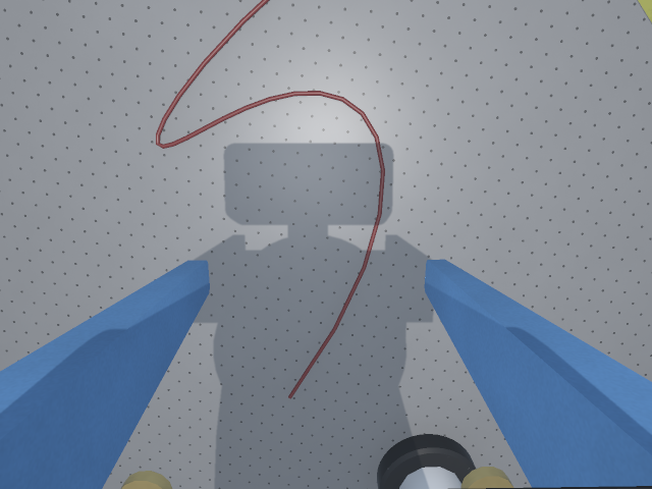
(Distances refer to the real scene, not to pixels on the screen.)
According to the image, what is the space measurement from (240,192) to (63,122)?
13.9 cm

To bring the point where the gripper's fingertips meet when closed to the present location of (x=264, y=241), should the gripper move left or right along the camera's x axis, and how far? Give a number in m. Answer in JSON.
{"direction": "left", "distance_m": 0.046}

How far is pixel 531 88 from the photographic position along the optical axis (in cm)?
30.1

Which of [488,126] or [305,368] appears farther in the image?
[305,368]

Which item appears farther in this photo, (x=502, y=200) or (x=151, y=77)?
(x=502, y=200)

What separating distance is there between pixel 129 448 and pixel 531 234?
0.39 metres

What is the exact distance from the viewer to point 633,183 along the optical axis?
0.32 metres

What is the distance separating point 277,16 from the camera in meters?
0.29

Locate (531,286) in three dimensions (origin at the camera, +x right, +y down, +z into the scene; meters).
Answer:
(0.167, 0.034, 0.337)

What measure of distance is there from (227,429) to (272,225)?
191 millimetres

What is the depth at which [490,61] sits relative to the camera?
11.67 inches

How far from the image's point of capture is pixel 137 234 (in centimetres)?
32.7

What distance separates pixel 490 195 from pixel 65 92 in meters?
0.33

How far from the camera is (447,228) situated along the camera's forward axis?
326 mm

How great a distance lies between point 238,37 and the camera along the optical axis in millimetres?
293

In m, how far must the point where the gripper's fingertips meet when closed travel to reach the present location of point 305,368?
0.22

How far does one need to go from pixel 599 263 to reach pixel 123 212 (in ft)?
1.24

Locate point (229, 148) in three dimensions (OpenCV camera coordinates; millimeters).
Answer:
(-72, -72, 311)

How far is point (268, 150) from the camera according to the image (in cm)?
31.1

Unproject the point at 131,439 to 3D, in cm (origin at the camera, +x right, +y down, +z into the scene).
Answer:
(-17.4, 17.5, 37.2)

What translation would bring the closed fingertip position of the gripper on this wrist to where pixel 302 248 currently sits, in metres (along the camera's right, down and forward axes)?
(-0.016, -0.009, 0.175)

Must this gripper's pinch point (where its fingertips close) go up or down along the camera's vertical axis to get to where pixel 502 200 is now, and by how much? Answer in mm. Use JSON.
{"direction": "up", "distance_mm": 46}

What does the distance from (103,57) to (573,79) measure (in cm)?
33.8

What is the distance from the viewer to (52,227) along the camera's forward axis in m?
0.33

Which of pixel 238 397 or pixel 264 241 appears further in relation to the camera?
pixel 238 397
